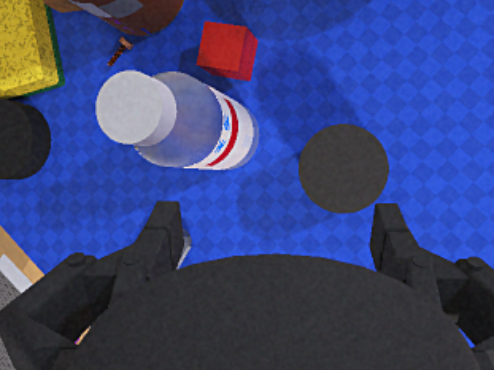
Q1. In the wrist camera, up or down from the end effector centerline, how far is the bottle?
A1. 1.8 cm up.

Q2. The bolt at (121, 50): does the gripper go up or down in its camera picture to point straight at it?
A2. Up.

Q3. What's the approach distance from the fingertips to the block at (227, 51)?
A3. 14.3 cm.

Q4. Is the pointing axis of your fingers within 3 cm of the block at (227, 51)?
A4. No.

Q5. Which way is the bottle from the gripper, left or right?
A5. Left.

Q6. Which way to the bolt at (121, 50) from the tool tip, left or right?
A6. Left.

